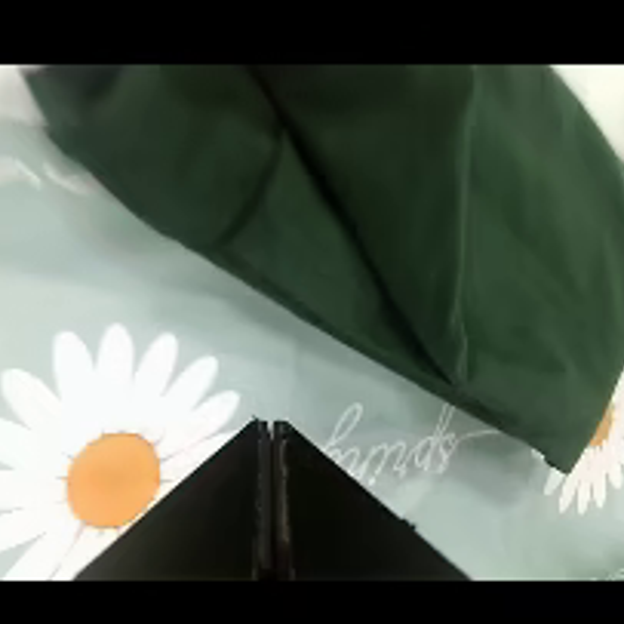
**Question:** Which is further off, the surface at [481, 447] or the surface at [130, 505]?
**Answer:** surface at [481, 447]

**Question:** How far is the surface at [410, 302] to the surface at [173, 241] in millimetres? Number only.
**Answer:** 107

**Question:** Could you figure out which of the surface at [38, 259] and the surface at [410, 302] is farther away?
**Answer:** surface at [410, 302]

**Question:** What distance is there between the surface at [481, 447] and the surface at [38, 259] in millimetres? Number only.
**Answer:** 252

